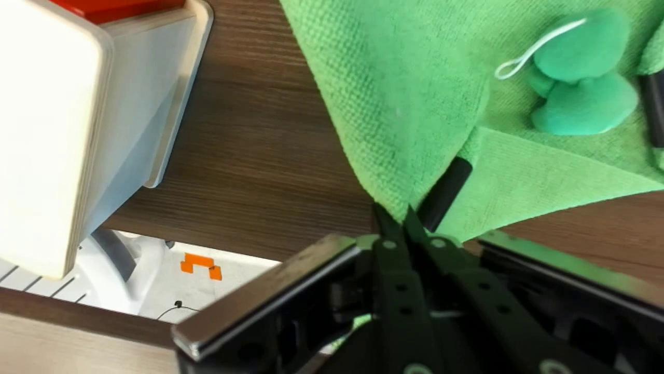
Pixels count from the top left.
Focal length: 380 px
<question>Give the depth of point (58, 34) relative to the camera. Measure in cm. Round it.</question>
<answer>16 cm</answer>
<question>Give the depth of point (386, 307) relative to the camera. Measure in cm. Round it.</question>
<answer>9 cm</answer>
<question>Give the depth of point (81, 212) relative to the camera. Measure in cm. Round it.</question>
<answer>22 cm</answer>
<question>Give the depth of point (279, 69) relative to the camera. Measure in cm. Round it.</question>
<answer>26 cm</answer>
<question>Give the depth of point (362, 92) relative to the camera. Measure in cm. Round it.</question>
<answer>15 cm</answer>
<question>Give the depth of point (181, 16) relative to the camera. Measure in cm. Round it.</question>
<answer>22 cm</answer>
